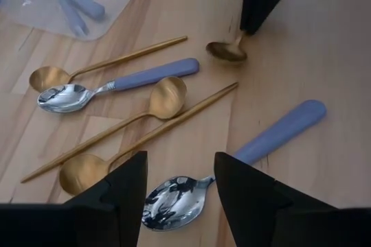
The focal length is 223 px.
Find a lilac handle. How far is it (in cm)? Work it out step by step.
Position in the image: (281, 132)
Opposite edges: (274, 124), (287, 141)
Span in pixels = √((287 - 274)² + (141 - 124)²) = 21 px
Physical span ≈ 1.6 cm
Depth = focal length · physical span / span in pixels = 223 · 1.6 / 21 = 17.0 cm
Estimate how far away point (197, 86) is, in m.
0.217
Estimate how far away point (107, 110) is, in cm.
22.6
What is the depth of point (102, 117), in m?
0.223
